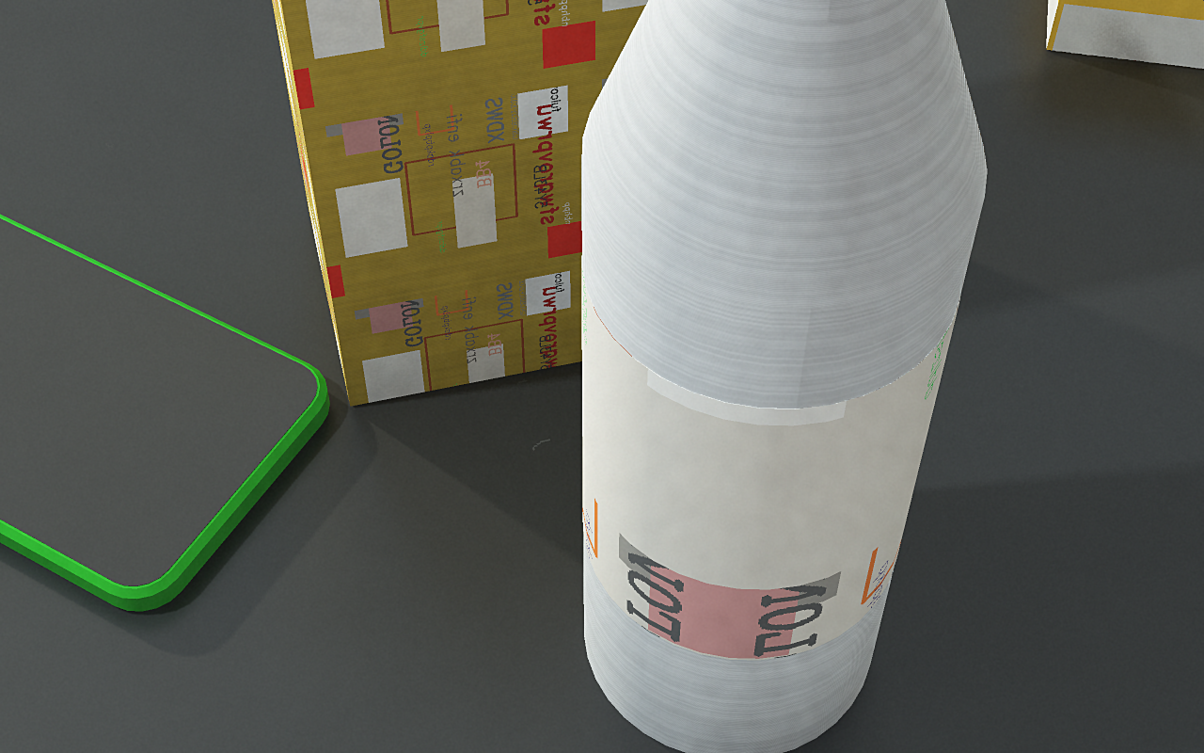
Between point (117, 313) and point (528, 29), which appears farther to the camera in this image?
point (117, 313)

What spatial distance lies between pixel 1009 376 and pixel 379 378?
144mm

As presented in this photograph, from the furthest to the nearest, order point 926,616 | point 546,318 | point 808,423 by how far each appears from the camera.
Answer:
1. point 546,318
2. point 926,616
3. point 808,423

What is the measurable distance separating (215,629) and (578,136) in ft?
0.415

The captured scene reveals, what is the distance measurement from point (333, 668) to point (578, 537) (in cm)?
5.9

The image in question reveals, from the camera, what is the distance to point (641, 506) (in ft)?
1.000

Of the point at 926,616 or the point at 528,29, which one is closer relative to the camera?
the point at 528,29

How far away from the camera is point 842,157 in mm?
241

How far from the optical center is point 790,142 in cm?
23.9

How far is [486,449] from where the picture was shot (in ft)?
1.337

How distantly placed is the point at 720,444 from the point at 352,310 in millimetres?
133

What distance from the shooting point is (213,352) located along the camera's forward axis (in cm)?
41.4

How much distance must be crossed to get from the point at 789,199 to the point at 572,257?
153 mm

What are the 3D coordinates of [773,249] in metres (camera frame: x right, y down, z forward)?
(0.023, -0.017, 0.248)

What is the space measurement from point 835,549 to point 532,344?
12.6cm

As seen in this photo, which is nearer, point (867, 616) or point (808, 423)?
point (808, 423)

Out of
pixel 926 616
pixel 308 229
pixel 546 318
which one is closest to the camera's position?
pixel 926 616

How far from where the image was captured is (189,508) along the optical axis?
387 millimetres

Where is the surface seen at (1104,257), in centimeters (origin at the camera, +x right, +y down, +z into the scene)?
(12.2, -2.9, 44.4)

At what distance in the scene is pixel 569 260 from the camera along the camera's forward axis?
394mm

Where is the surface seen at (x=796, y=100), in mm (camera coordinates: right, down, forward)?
(25, -36, 236)

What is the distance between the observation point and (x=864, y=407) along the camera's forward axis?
27.5 cm

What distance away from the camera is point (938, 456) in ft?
1.335
